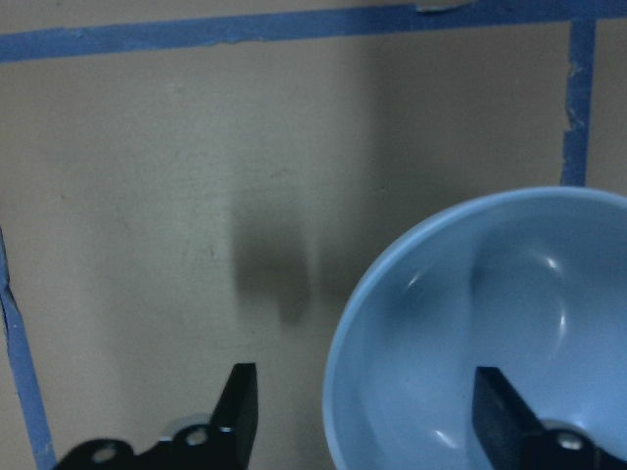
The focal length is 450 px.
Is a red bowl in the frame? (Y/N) N.
